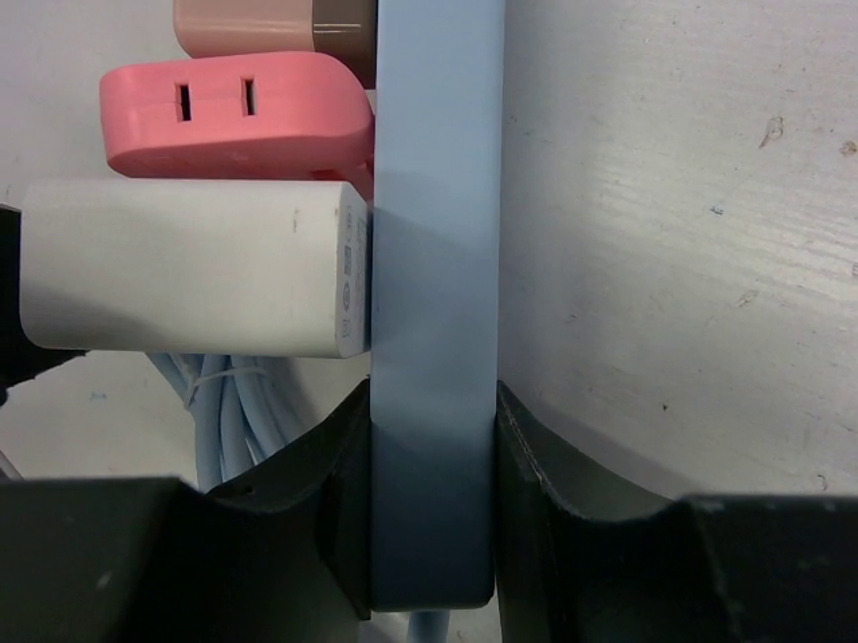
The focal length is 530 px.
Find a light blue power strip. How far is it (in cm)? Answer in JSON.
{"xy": [436, 224], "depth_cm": 10.9}
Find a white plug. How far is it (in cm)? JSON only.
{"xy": [141, 264], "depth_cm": 8.8}
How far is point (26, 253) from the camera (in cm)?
8.8
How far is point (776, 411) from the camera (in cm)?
11.7
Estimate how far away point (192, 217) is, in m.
0.088
